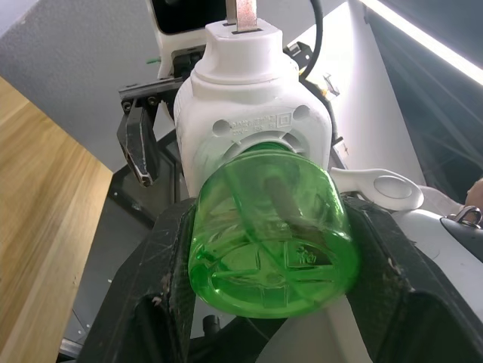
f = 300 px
Input: Would the lens need a longer focus distance for the translucent green liquid bottle at pixel (274, 253) than for the metal prong?
Output: no
Input: When a scanner sweeps this picture from top to bottom, does it reach the metal prong earlier than the translucent green liquid bottle at pixel (274, 253)?
Output: yes
Input: Were the photo printed and hung upside down on a wall, which of the translucent green liquid bottle at pixel (274, 253) or the metal prong would be seen nearer the floor?
Output: the metal prong
Input: For the translucent green liquid bottle at pixel (274, 253) and the metal prong to be equally far from the camera by moving only the translucent green liquid bottle at pixel (274, 253), should the translucent green liquid bottle at pixel (274, 253) go away from the camera or toward the camera?
Output: away from the camera
